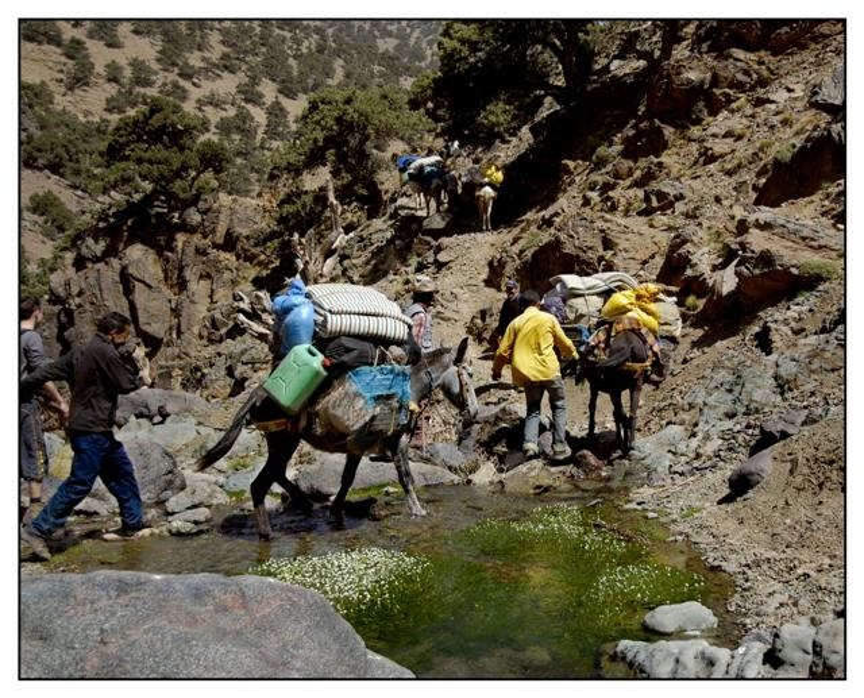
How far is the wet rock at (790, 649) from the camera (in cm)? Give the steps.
Opposite edges: (793, 622), (793, 675)
Physical size ≈ 29.8 cm
Size in the image = 675 − 622 = 53 px
Focal length ≈ 770 px
Depth = focal length × physical size ÷ size in the image = 770 × 29.8 ÷ 53 = 432.9 cm
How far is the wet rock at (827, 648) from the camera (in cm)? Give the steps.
Opposite edges: (827, 620), (827, 678)
Physical size ≈ 31.3 cm
Size in the image = 678 − 620 = 58 px
Depth = focal length × physical size ÷ size in the image = 770 × 31.3 ÷ 58 = 415.5 cm
